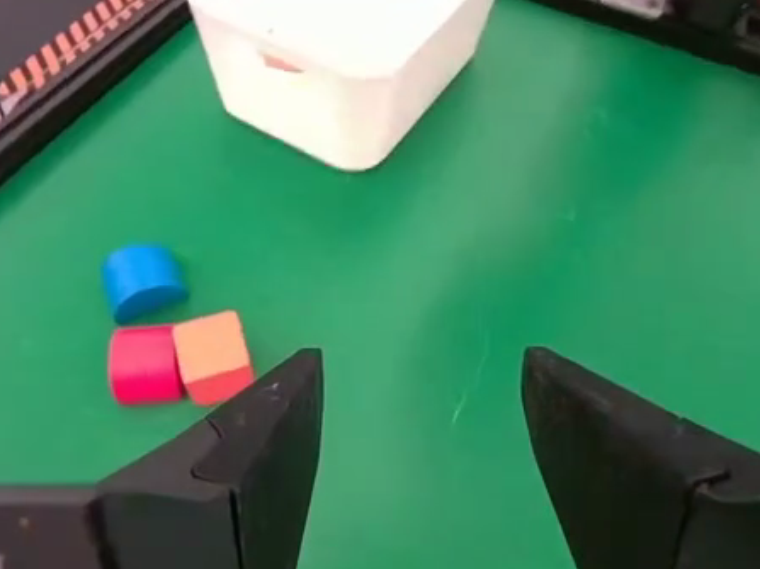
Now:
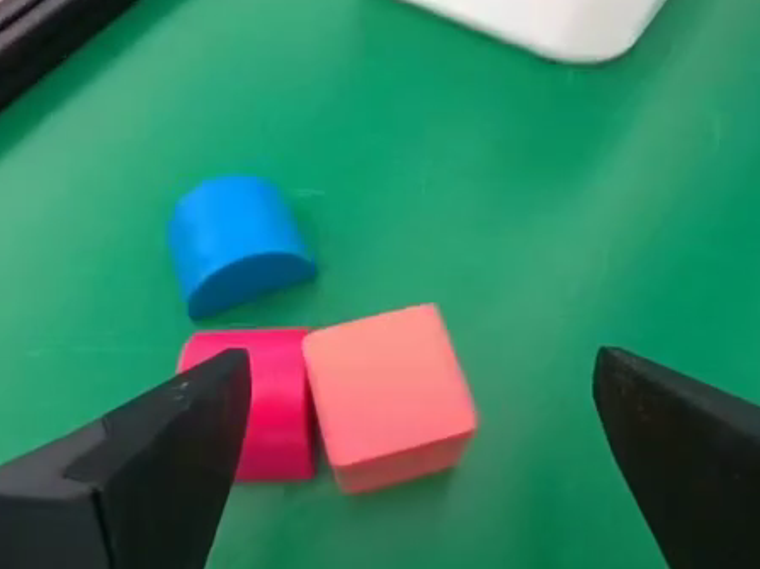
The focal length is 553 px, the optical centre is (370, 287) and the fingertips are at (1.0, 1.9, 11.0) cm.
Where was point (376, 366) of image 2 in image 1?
[205, 340]
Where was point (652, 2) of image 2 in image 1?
[391, 137]
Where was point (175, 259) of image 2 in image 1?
[106, 289]
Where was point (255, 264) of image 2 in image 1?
[151, 292]
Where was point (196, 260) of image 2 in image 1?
[118, 290]
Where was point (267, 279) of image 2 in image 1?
[158, 300]
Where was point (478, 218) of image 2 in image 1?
[284, 264]
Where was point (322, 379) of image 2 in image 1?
[180, 349]
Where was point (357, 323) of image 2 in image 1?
[197, 320]
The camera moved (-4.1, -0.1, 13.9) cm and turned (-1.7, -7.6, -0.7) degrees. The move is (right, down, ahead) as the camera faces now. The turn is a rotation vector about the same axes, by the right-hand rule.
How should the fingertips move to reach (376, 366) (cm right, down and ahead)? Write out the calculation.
Match in image 1: (205, 340)
Lens distortion: small
Corrected for the turn = (205, 340) rotated by (1.7, 7.6, 0.7) degrees = (282, 321)
Shift in x = 282 - 376 = -94 px
Pixels from centre = 282 - 370 = -88 px
Depth = (focal length · move right - pixels from centre · move ahead) / shift = (553 · (-4.1) - (-88) · 13.9) / (-94) = (-2267.3 - (-1223.2)) / (-94) = -1044.1 / (-94) = 11.1 cm
Right of the camera = (x - centre x) · depth / focal length = (376 - 370) · 11.1 / 553 = 0.1 cm
Down from the camera = (y - centre y) · depth / focal length = (366 - 287) · 11.1 / 553 = 1.6 cm
Offset = (right, down, depth) - fingertips = (0.1, 1.6, 11.1) - (1.0, 1.9, 11.0) = (-0.9, -0.3, 0.1) cm
Would closing now pinch that exact spot? yes
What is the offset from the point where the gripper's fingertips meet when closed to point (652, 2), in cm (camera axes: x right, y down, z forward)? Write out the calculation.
Match in image 1: (391, 137)
Lens distortion: small
Corrected for the turn = (391, 137) rotated by (1.7, 7.6, 0.7) degrees = (468, 118)
Shift in x = 468 - 652 = -184 px
Pixels from centre = 468 - 370 = 98 px
Depth = (focal length · move right - pixels from centre · move ahead) / shift = (553 · (-4.1) - 98 · 13.9) / (-184) = (-2267.3 - 1362.2) / (-184) = -3629.5 / (-184) = 19.7 cm
Right of the camera ≈ 10.2 cm
Down from the camera ≈ -10.3 cm
Offset = (right, down, depth) - fingertips = (10.2, -10.3, 19.7) - (1.0, 1.9, 11.0) = (9.2, -12.2, 8.7) cm
Would closing now pinch that exact spot? no
